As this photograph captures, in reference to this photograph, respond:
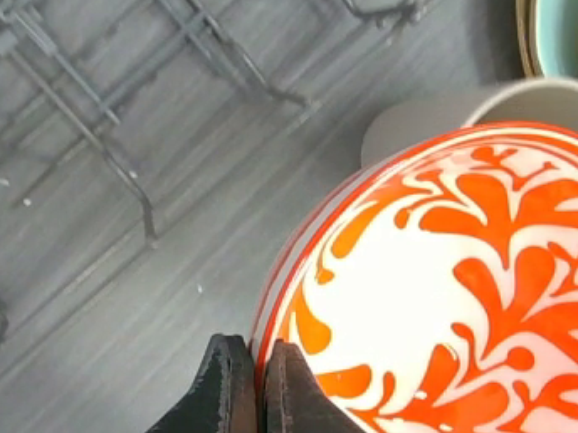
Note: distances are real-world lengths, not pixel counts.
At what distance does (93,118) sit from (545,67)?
0.770 feet

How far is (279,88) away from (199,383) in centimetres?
26.6

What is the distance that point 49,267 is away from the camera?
349 mm

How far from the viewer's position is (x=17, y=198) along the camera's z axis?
0.34m

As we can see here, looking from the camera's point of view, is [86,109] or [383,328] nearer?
[383,328]

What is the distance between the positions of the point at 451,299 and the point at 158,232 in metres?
0.20

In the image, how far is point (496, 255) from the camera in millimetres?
188

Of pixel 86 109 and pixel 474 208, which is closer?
pixel 474 208

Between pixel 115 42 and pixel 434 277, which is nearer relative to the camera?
pixel 434 277

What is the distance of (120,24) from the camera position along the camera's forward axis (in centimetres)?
33.2

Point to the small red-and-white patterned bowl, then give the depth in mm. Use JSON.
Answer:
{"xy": [474, 302], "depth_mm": 193}

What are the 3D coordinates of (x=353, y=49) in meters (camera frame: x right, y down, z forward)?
(0.034, -0.088, 0.361)

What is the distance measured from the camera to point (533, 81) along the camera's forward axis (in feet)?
0.81

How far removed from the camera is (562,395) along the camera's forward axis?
184mm

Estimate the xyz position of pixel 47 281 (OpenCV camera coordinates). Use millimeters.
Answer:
(-130, 35, 350)

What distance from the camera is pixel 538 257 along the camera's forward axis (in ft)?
0.60

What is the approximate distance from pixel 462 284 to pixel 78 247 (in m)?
0.23

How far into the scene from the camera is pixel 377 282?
184 mm
